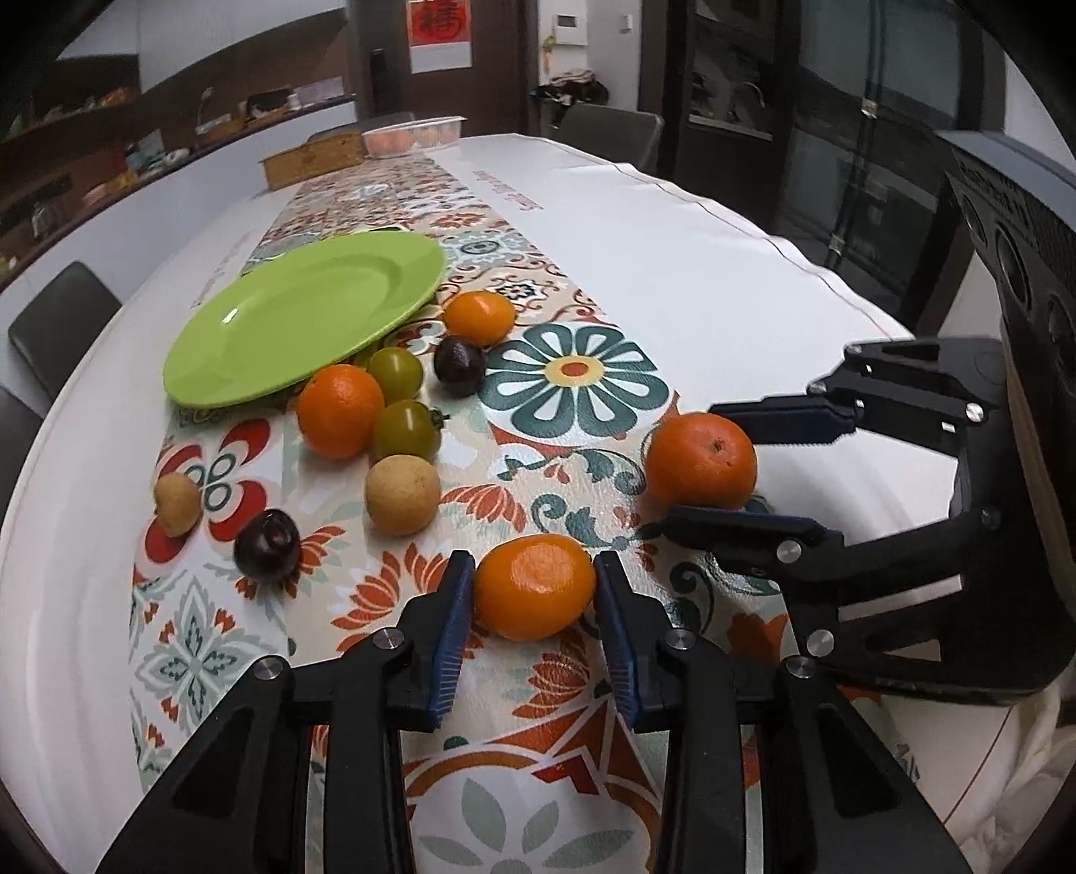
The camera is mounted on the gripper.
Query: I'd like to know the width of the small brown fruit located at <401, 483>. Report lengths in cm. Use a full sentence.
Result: The small brown fruit located at <401, 483> measures 2.6 centimeters across.
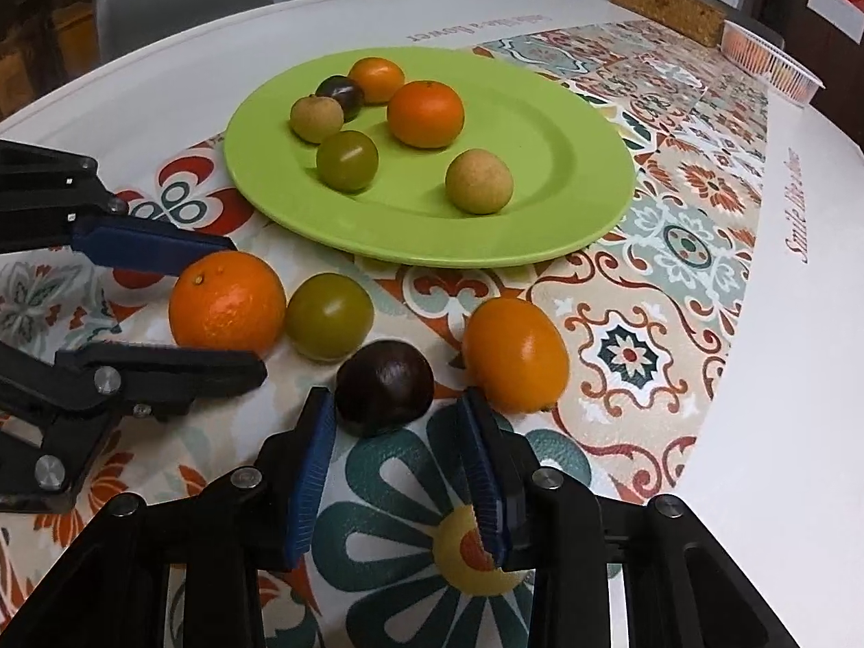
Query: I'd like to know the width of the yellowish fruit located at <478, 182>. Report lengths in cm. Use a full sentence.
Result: The yellowish fruit located at <478, 182> measures 2.9 centimeters across.
